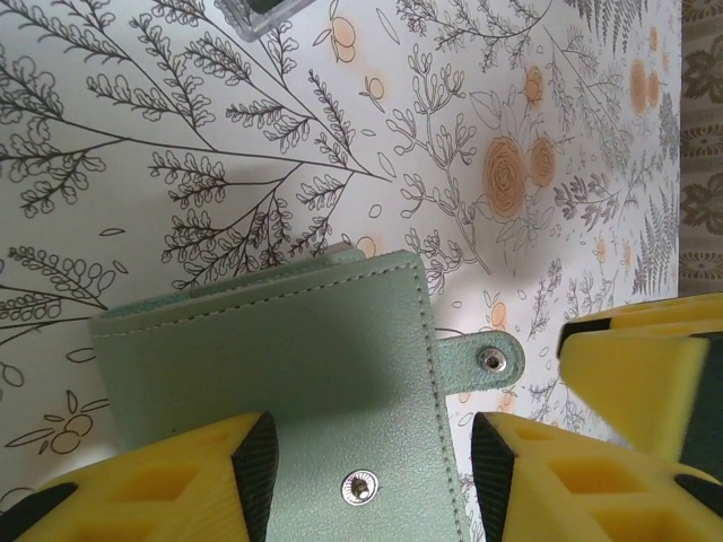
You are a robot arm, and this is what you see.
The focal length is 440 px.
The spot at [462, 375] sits 12.8 cm from the camera.
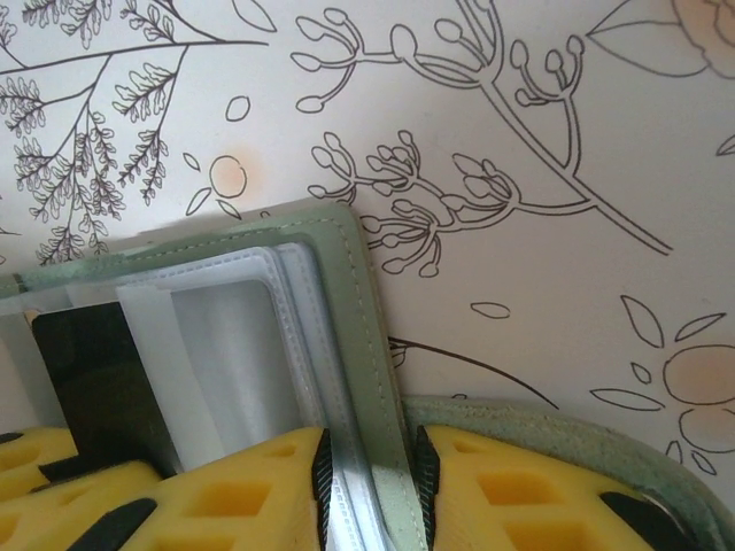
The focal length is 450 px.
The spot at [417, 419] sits 9.2 cm from the camera.
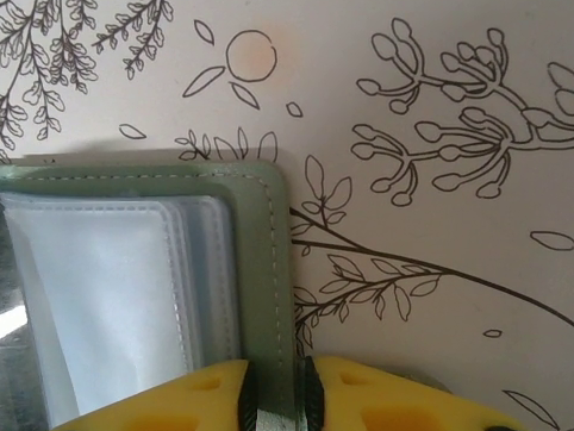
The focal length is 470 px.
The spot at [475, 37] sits 7.1 cm from the camera.
